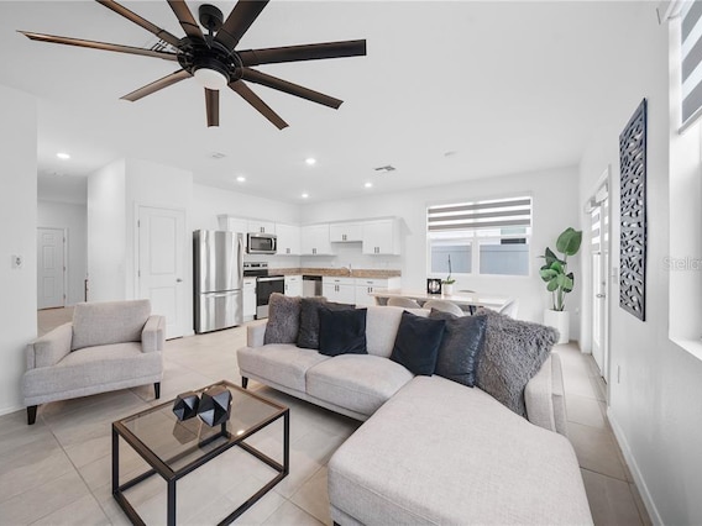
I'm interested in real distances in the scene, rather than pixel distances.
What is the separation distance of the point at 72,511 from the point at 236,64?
7.93 ft

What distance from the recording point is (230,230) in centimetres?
553

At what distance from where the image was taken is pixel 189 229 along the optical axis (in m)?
4.93

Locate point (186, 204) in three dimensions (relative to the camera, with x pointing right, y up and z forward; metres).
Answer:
(-2.60, 0.92, 4.61)

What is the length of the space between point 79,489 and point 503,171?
5679 millimetres

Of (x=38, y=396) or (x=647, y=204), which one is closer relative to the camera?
(x=647, y=204)

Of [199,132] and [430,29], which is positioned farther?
[199,132]

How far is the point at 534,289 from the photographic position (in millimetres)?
4848

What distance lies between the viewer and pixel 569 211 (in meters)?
4.58

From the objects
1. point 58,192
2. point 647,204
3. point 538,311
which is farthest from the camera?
point 58,192

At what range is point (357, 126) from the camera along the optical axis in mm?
3135

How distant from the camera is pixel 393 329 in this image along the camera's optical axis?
8.31 ft

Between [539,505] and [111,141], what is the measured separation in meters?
4.79

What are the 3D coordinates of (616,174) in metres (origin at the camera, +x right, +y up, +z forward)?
(2.08, 0.70, 2.43)

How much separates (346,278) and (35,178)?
4838mm

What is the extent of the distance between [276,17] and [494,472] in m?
2.49

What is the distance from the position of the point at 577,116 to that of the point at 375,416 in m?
3.33

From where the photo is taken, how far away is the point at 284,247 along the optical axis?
6.73m

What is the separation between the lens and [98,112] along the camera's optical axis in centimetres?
277

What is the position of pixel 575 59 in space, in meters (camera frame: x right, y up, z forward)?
(1.54, 1.40, 2.12)

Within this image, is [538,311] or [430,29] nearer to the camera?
[430,29]

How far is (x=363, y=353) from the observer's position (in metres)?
2.53

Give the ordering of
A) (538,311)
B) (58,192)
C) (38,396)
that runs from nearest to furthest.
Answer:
(38,396) < (538,311) < (58,192)
